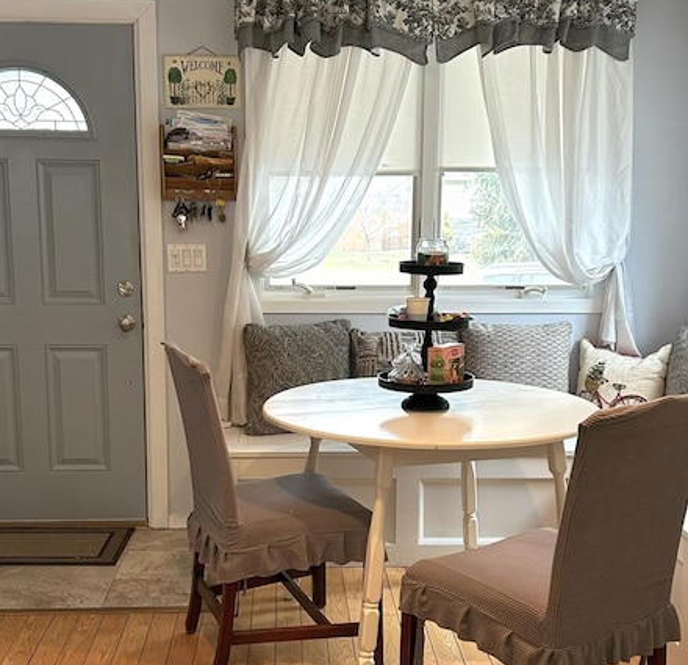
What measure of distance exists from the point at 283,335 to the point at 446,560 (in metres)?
1.50

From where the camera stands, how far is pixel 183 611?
3.05m

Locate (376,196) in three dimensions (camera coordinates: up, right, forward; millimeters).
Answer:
(573, 134, 3779)

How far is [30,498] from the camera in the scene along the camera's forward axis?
3773mm

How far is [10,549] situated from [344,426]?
1.78 metres

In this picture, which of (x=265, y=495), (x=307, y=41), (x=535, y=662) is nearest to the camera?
(x=535, y=662)

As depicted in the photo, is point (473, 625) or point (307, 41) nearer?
point (473, 625)

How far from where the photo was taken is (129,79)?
3.55 m

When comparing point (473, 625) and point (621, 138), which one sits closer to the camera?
point (473, 625)

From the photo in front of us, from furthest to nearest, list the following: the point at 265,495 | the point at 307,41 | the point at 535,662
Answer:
the point at 307,41 → the point at 265,495 → the point at 535,662

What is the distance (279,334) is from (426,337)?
38.9 inches

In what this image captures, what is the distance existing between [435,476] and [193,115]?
1.70 m

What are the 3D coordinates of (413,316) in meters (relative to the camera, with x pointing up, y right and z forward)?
(0.05, 0.21, 2.68)

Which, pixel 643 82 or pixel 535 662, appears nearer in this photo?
pixel 535 662

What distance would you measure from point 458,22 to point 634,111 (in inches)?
32.2

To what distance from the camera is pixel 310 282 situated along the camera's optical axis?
12.6 ft

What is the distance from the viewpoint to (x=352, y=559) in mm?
2654

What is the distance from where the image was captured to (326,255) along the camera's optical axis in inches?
146

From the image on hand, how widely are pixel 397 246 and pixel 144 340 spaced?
1140 millimetres

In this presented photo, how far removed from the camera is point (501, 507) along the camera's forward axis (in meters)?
3.44

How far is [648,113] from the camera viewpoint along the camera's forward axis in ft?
12.2

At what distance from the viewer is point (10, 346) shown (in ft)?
12.1

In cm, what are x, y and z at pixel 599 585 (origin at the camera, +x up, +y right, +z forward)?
(-58, 58, 207)
